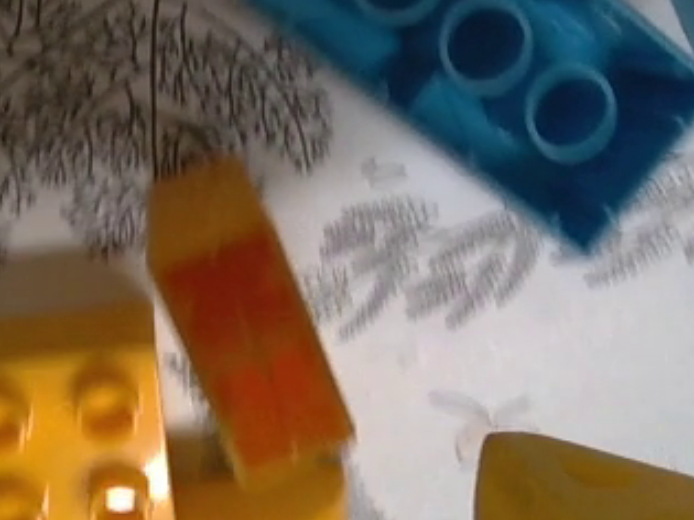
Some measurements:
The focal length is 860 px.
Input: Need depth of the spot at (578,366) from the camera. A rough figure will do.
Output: approx. 6 inches
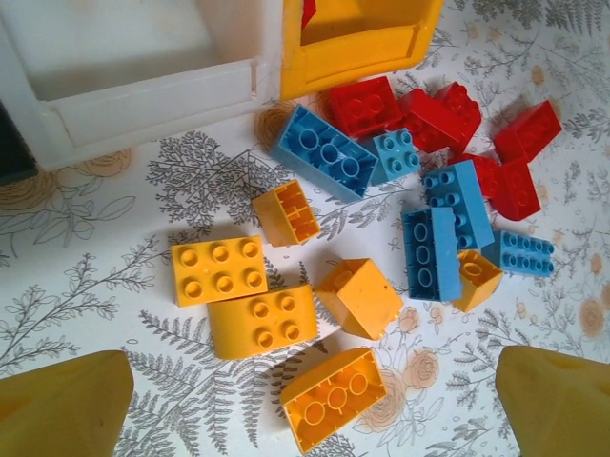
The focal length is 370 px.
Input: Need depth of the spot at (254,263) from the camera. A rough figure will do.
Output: approx. 8 inches
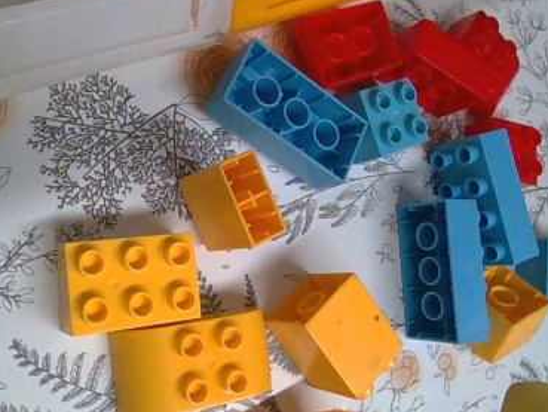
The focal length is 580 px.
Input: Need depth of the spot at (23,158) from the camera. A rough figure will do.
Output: approx. 8 inches
